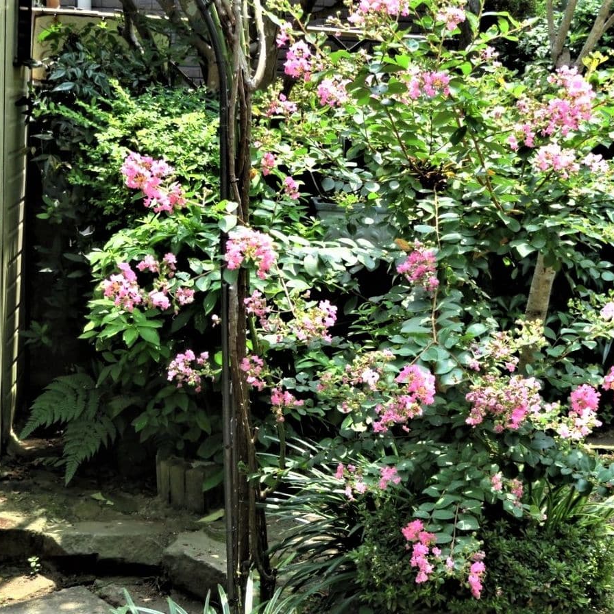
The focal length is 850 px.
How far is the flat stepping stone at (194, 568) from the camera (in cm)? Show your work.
Opposite edges: (201, 530), (200, 599)
Actual size ≈ 27.1 cm
Size in pixels = √((201 − 200)² + (599 − 530)²) = 69 px
Depth = focal length × actual size / size in pixels = 850 × 27.1 / 69 = 333.8 cm
